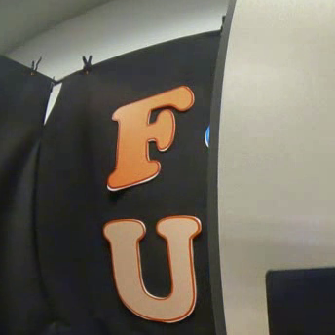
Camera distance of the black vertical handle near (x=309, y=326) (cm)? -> 9.3 centimeters
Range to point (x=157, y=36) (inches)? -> 47.5 inches
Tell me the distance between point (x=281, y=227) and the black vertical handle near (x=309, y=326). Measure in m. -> 0.062 meters
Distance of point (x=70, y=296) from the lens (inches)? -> 38.6 inches
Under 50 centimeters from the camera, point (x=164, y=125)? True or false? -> False
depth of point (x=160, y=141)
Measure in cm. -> 96.7 centimeters
